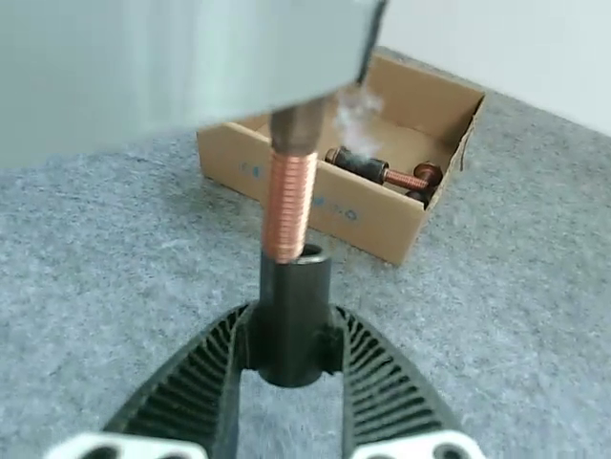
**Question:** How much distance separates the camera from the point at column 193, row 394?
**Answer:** 3.4 inches.

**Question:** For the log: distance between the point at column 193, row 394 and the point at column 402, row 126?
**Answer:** 12.2 inches.

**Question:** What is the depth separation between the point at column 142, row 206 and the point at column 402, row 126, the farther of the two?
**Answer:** 3.1 inches.

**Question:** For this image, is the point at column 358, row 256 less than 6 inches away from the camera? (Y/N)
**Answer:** N.

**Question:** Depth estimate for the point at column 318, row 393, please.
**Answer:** 8.1 inches.

